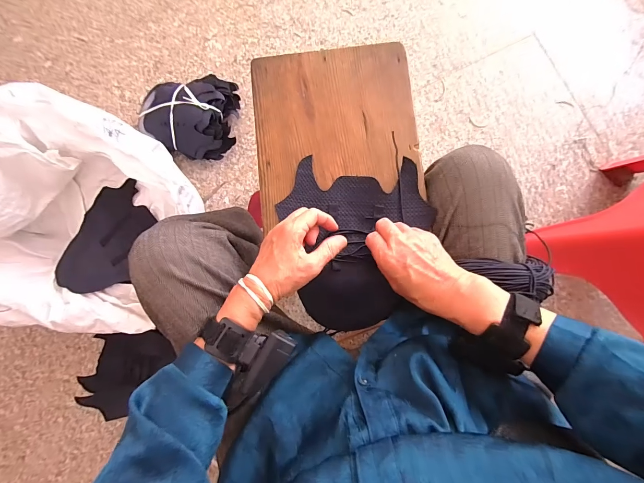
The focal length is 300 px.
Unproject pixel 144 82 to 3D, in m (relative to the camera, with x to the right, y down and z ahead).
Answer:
(-0.522, -0.468, 0.875)

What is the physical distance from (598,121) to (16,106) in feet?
4.491

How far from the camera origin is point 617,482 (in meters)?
0.164

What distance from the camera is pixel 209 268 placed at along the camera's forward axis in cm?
38.2

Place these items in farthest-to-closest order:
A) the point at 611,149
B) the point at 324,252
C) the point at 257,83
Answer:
1. the point at 611,149
2. the point at 257,83
3. the point at 324,252

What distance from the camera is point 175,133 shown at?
31.11 inches

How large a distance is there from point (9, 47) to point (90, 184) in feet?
2.209

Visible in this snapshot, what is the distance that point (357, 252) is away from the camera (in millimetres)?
401

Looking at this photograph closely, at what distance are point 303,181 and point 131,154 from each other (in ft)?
1.149

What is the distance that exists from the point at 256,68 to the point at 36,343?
3.178 ft

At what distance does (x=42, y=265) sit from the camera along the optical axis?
0.681 metres

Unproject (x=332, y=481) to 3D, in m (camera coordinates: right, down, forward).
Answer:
(0.007, 0.162, 0.201)

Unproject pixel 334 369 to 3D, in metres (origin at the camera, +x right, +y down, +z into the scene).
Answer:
(0.015, 0.154, 0.358)

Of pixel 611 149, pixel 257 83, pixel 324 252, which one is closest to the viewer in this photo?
pixel 324 252

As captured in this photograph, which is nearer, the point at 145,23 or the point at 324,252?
the point at 324,252

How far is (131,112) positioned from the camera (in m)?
0.872

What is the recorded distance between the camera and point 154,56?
2.895ft

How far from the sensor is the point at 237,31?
889 mm

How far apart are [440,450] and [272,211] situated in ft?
1.064

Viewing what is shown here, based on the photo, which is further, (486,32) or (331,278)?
(486,32)

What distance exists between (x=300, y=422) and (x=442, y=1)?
1.139m

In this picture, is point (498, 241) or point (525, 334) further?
point (498, 241)

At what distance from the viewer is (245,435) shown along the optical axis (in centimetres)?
34.5
